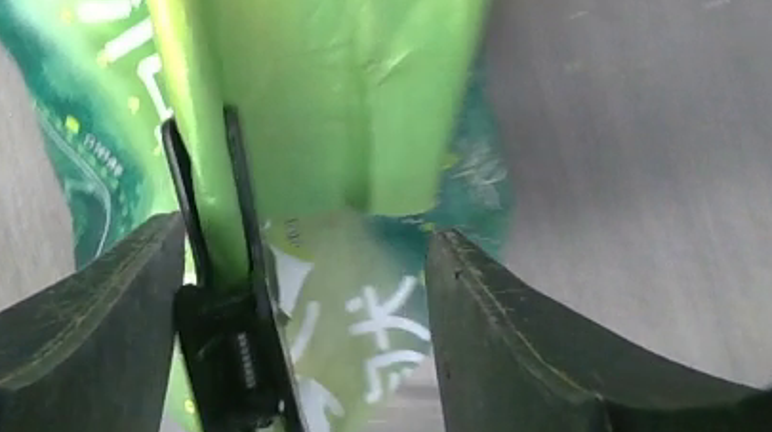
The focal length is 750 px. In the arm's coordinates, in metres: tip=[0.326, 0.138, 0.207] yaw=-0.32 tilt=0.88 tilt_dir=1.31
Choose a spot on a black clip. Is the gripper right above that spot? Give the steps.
Black clip: at (231, 343)
Spot straight below the gripper: (319, 218)
Offset right in the picture ~ -0.013 m
Offset up in the picture ~ -0.020 m
Picture right, in the arm's axes = (cos(yaw), sin(yaw)) = (cos(-0.32), sin(-0.32)) = (0.949, -0.315)
Picture up, in the arm's axes = (-sin(yaw), cos(yaw)) = (0.315, 0.949)
Move = offset right * picture right + offset up * picture up = -0.013 * (0.949, -0.315) + (-0.020) * (0.315, 0.949) = (-0.019, -0.015) m
Goal = tip + move = (0.326, 0.138) + (-0.019, -0.015) = (0.307, 0.123) m
Length of the move = sqrt((-0.019)**2 + (-0.015)**2) = 0.024 m
Lined up (within 0.02 m)? 0.024 >= 0.02, so no
